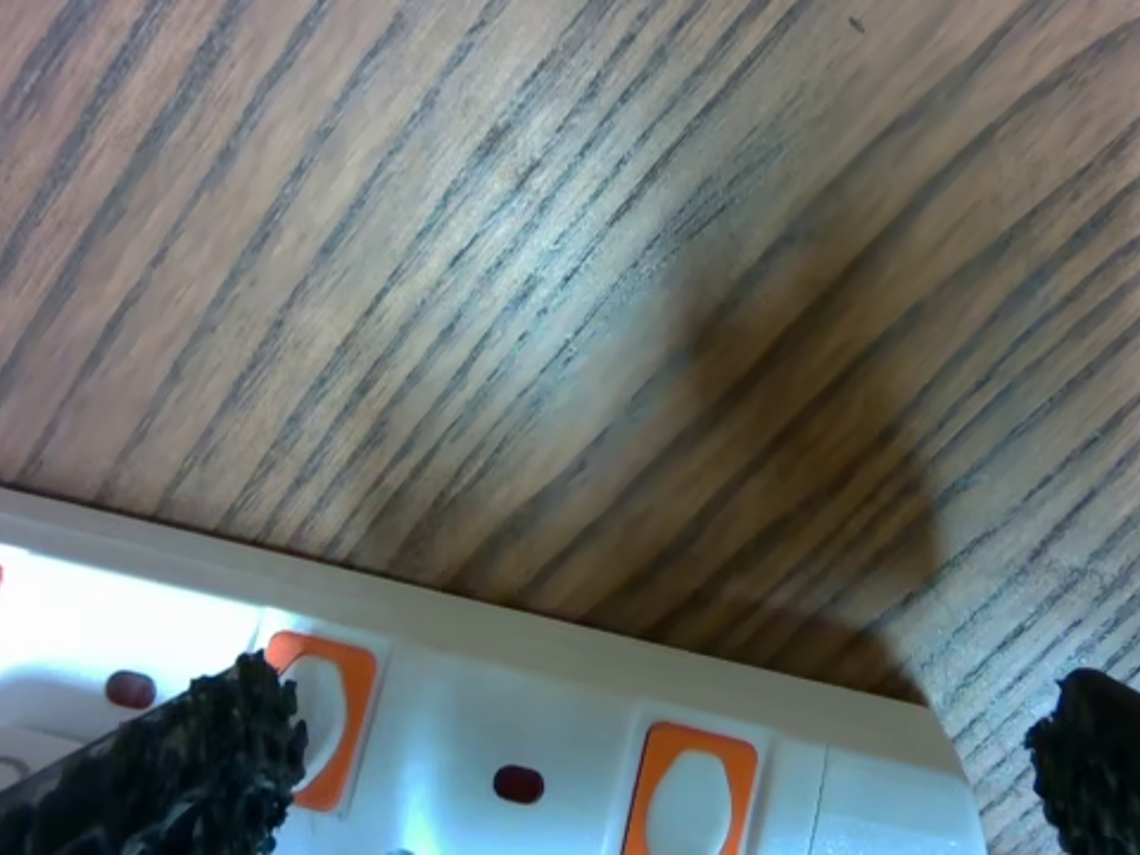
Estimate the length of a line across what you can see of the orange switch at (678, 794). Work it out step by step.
Real span ≈ 1.5 cm
Endpoints: (637, 786), (749, 808)
Apparent span = √((749 - 637)² + (808 - 786)²) = 114 px
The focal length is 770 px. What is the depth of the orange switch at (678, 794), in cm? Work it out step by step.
Depth = focal length · real span / apparent span = 770 · 1.5 / 114 = 10.1 cm
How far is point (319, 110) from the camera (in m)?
0.111
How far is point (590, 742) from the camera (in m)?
0.103
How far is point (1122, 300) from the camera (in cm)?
10.9
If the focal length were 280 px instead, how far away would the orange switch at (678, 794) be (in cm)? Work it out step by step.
Depth = focal length · real span / apparent span = 280 · 1.5 / 114 = 3.7 cm
